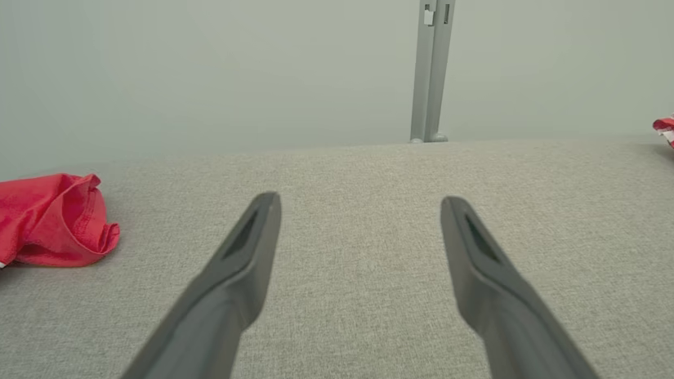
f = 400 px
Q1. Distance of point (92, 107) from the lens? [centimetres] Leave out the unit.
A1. 72.4

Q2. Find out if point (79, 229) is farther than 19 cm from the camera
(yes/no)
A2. yes

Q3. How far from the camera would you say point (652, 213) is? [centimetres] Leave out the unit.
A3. 34.9

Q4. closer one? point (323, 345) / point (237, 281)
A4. point (237, 281)

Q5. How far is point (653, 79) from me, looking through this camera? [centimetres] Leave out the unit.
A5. 82.8

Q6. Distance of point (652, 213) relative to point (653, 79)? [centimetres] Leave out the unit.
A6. 67.2

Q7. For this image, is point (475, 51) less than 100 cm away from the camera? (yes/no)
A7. yes

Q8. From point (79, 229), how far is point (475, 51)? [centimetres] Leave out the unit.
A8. 71.1

